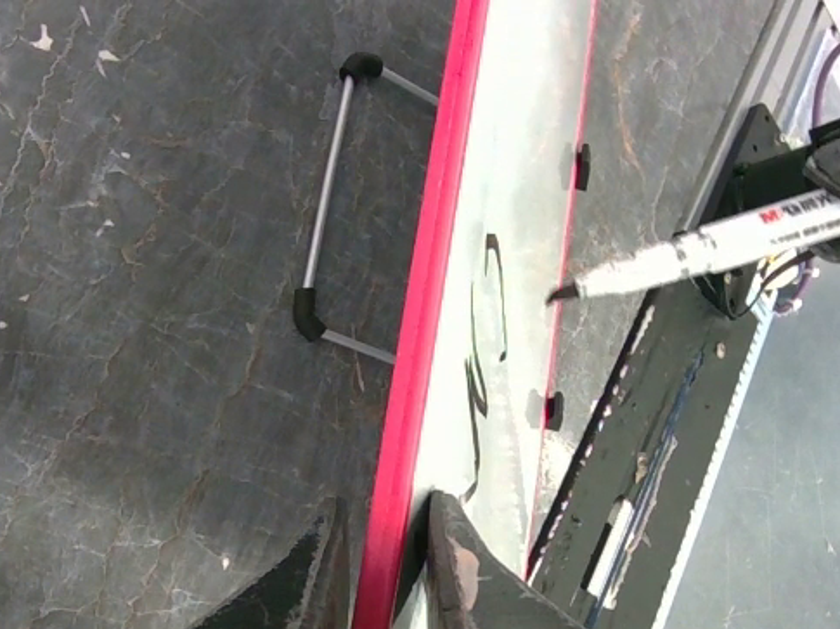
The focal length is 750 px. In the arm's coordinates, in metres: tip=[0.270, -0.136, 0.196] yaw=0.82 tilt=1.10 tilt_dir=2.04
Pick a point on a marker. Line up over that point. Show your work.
Marker: pixel (807, 217)
Where the gripper would land: (132, 510)
Error right in the picture ≈ 0.072 m
Error up in the picture ≈ 0.059 m
Picture right, in the arm's axes = (cos(yaw), sin(yaw)) = (cos(0.82), sin(0.82)) = (0.682, 0.731)
Picture up, in the arm's axes = (-sin(yaw), cos(yaw)) = (-0.731, 0.682)
Move = error right · picture right + error up · picture up = 0.072 · (0.682, 0.731) + 0.059 · (-0.731, 0.682) = (0.006, 0.093) m
New position = tip + move = (0.270, -0.136) + (0.006, 0.093) = (0.276, -0.043) m
Length of the move = √(0.006² + 0.093²) = 0.093 m
Lined up before moving (within 0.02 m)? 0.093 ≥ 0.02, so no
